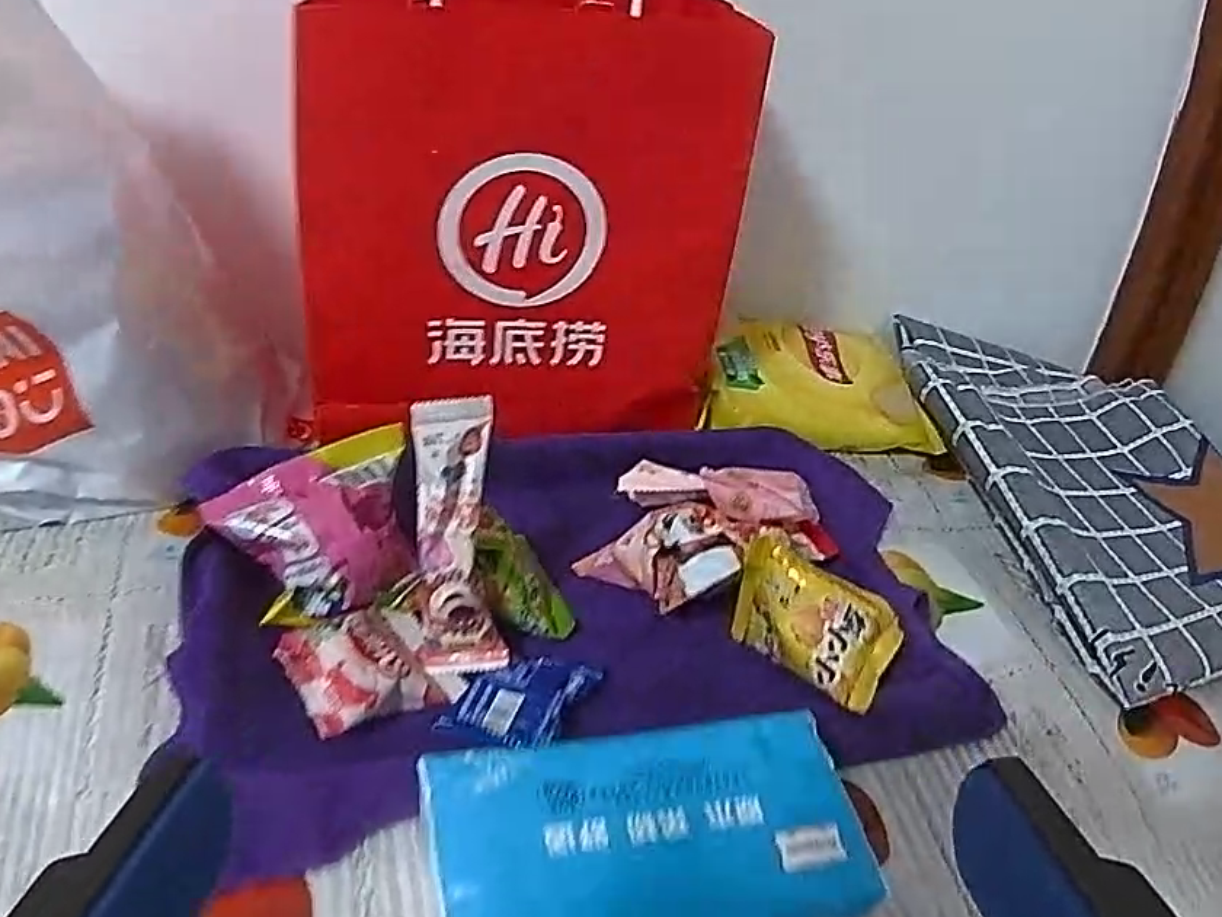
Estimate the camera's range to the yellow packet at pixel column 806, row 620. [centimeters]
Somewhere near 38.9 centimeters.
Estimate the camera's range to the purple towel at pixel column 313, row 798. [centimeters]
Somewhere near 31.7 centimeters.
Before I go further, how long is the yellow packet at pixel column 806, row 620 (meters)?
0.080 meters, roughly.
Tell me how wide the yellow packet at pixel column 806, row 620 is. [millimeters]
Looks like 46 millimeters.
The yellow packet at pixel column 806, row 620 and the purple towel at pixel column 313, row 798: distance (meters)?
It's about 0.222 meters.
